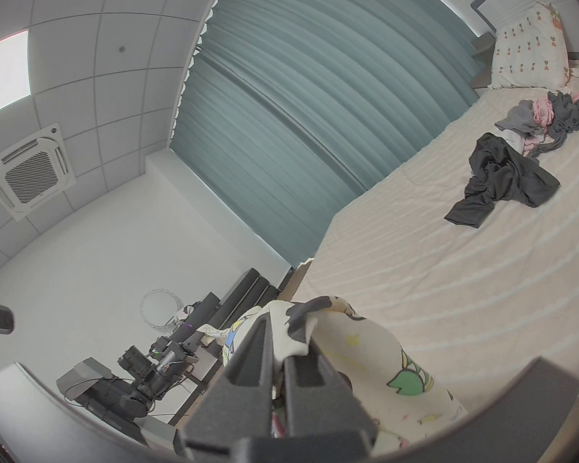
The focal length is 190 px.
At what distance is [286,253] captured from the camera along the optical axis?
9.307 feet

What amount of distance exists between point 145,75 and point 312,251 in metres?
2.99

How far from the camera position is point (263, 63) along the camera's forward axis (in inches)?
54.10

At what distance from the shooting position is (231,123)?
190.5 centimetres

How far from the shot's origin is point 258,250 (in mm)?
2740

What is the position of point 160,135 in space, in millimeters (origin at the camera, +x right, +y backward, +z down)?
(-1944, -2235, -1429)

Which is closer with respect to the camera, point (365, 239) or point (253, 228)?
point (365, 239)

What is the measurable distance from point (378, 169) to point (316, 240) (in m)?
1.17

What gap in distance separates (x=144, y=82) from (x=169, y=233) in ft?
6.58

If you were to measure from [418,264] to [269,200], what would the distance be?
199.4cm

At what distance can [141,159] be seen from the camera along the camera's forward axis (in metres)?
2.25

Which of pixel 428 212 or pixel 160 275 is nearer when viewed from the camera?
pixel 428 212

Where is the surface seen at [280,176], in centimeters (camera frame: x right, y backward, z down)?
(-9.2, -207.6, -62.3)

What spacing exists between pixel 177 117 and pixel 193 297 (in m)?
2.60

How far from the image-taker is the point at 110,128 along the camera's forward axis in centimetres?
139.2

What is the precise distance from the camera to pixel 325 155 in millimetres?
1720

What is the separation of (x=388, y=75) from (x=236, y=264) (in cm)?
281.1

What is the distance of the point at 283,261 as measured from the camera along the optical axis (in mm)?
2897

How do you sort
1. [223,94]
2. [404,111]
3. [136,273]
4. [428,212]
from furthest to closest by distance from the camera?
[136,273], [223,94], [404,111], [428,212]

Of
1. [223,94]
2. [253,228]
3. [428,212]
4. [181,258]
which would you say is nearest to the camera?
[428,212]

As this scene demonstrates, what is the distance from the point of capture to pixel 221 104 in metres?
1.80

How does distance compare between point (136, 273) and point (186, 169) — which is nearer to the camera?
point (136, 273)

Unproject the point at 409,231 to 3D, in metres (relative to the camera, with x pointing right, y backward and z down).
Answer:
(0.489, -0.703, 0.008)
